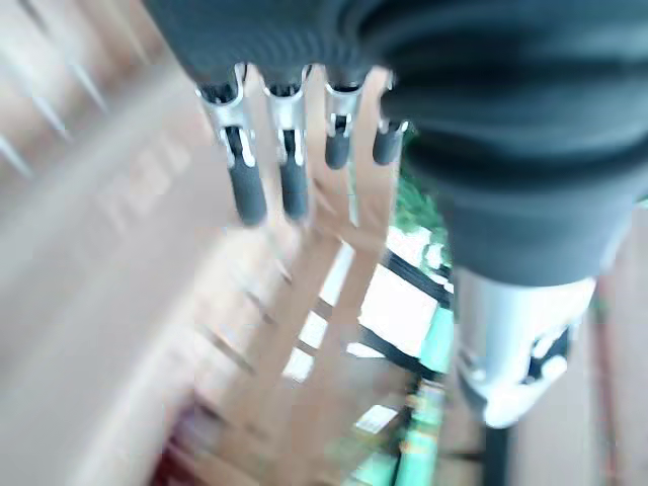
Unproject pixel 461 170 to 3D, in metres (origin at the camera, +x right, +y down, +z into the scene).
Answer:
(0.031, -0.021, 0.074)

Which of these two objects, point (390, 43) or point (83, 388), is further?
point (83, 388)

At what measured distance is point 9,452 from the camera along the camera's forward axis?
149 mm

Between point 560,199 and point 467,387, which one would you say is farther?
point 467,387

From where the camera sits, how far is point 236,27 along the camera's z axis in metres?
0.07

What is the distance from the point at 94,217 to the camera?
0.610 ft

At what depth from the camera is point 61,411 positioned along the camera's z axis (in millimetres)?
168

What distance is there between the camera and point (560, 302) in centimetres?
10.2

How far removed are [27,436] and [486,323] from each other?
22.1 cm

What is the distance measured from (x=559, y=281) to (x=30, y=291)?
9.15 inches

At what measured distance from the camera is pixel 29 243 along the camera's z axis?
163 millimetres

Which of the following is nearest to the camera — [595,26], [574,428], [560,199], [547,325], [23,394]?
[595,26]

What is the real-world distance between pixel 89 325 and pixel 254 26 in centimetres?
19.0

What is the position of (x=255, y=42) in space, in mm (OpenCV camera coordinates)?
(-17, -49, 71)

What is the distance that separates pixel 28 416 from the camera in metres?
0.16

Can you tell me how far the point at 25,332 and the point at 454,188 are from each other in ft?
0.70

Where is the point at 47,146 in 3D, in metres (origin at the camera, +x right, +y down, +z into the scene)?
(-0.157, -0.064, 0.174)

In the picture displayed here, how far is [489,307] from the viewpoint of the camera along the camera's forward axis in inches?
4.16

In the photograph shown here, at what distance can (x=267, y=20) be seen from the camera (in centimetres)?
6.5

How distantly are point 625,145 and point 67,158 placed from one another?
0.24m

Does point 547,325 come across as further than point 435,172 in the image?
Yes

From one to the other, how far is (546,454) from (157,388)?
11.42 inches

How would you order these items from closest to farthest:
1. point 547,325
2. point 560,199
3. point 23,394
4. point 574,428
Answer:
point 560,199, point 547,325, point 23,394, point 574,428
